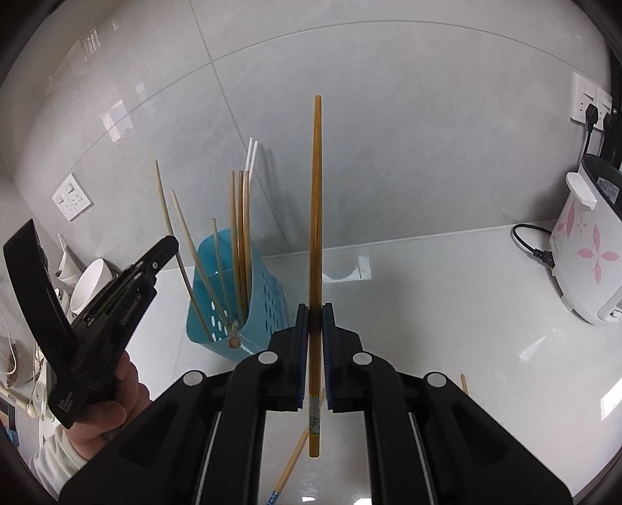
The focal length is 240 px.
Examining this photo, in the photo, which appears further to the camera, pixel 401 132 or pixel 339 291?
pixel 339 291

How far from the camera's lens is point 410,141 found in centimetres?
26.7

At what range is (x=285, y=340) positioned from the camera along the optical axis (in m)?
0.09

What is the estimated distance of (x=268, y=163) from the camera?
30.2 centimetres

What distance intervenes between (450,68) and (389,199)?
0.700 ft

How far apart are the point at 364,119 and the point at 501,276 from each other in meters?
0.32

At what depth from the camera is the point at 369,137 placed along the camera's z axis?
269mm

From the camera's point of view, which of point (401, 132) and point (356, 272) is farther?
point (356, 272)

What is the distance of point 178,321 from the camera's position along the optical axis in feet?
1.29

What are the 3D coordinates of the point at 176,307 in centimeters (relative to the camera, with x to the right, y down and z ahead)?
(-28.5, 11.2, 41.8)

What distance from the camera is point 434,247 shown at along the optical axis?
375mm

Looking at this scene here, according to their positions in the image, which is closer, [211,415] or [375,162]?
[211,415]

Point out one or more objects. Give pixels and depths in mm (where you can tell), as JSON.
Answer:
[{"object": "blue utensil basket", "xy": [268, 287]}, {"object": "counter", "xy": [446, 295], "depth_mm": 316}, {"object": "darker chopstick", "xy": [316, 202]}]

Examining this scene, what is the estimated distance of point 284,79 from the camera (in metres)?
0.21

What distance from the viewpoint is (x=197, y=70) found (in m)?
0.20

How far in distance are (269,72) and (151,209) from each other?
0.32 metres

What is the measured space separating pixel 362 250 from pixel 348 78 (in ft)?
0.90

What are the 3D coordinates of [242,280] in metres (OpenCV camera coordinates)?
(-0.085, 0.032, 0.265)
